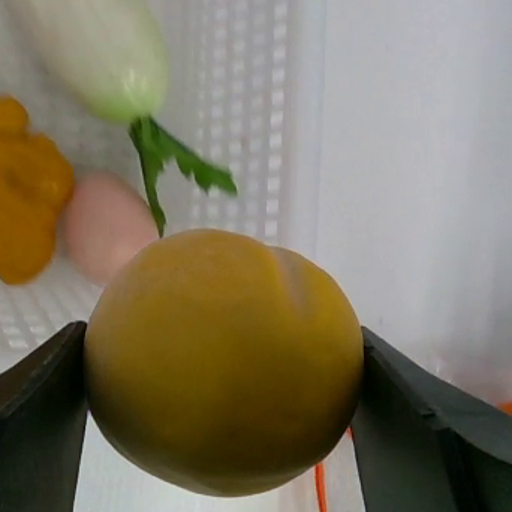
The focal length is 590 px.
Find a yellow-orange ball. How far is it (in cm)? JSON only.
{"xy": [222, 345], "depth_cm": 10.9}
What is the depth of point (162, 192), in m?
0.33
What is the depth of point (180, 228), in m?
0.32
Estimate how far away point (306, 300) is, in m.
0.12
